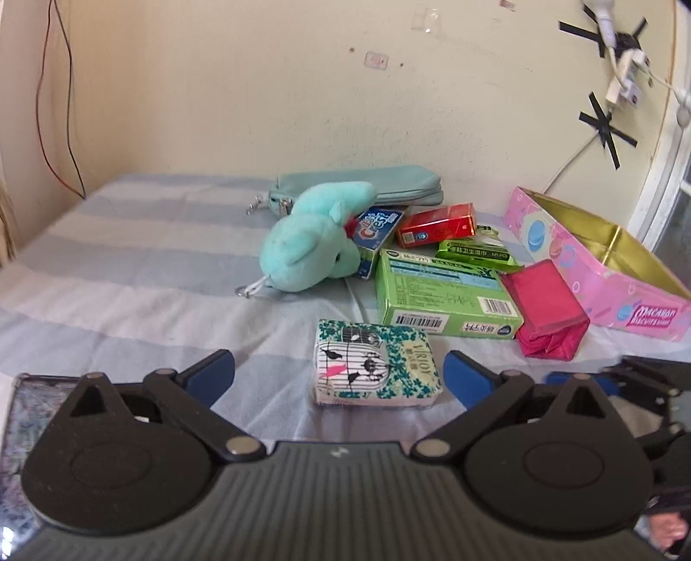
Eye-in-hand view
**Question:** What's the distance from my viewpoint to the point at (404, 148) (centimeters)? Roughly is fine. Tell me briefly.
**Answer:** The point at (404, 148) has a depth from the camera of 55 centimeters.

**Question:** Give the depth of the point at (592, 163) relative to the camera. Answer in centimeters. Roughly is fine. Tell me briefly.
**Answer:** In this image, the depth of the point at (592, 163) is roughly 51 centimeters.

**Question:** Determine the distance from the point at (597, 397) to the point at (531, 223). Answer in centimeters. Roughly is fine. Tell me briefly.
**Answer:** The real-world distance between the point at (597, 397) and the point at (531, 223) is approximately 53 centimeters.

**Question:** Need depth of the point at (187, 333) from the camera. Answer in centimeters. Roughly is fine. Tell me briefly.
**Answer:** The camera sees the point at (187, 333) at a depth of 24 centimeters.

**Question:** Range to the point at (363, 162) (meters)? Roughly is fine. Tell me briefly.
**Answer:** The range from the camera to the point at (363, 162) is 0.57 meters.

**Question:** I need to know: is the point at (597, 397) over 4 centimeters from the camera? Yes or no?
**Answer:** Yes.

